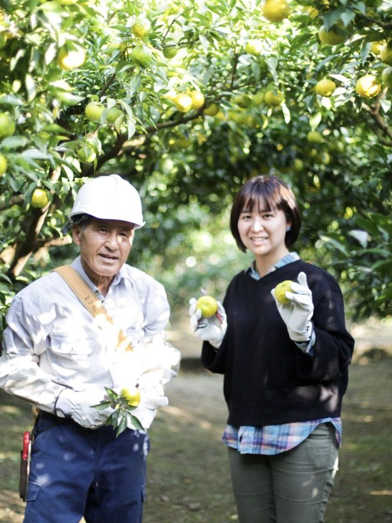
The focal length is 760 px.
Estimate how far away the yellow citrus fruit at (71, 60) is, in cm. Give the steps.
Edge pixels: (57, 59), (85, 59)
Actual span ≈ 6.8 cm
Span in pixels = 85 - 57 = 28 px
Distance = focal length · actual span / span in pixels = 760 · 6.8 / 28 = 184.6 cm
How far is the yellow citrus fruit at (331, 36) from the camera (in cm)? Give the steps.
Edge pixels: (318, 34), (344, 41)
Actual span ≈ 7.5 cm
Span in pixels = √((344 - 318)² + (41 - 34)²) = 27 px
Distance = focal length · actual span / span in pixels = 760 · 7.5 / 27 = 211.1 cm
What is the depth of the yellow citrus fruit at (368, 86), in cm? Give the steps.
Edge pixels: (355, 86), (381, 86)
Actual span ≈ 9.2 cm
Span in pixels = 381 - 355 = 26 px
Distance = focal length · actual span / span in pixels = 760 · 9.2 / 26 = 268.9 cm
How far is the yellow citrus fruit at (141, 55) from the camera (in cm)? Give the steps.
Edge pixels: (130, 51), (151, 60)
Actual span ≈ 7.7 cm
Span in pixels = √((151 - 130)² + (60 - 51)²) = 23 px
Distance = focal length · actual span / span in pixels = 760 · 7.7 / 23 = 254.4 cm
